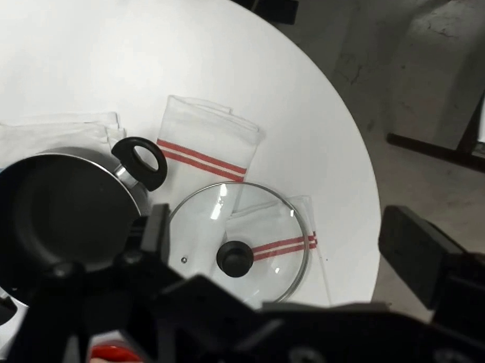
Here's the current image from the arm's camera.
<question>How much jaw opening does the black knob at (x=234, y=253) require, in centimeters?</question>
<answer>around 5.7 cm</answer>
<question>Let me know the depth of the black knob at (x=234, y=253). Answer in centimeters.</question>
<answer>around 61.8 cm</answer>
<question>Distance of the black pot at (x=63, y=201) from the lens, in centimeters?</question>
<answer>around 65.0 cm</answer>
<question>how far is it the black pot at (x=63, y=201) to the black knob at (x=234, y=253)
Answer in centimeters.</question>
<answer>around 29.7 cm</answer>
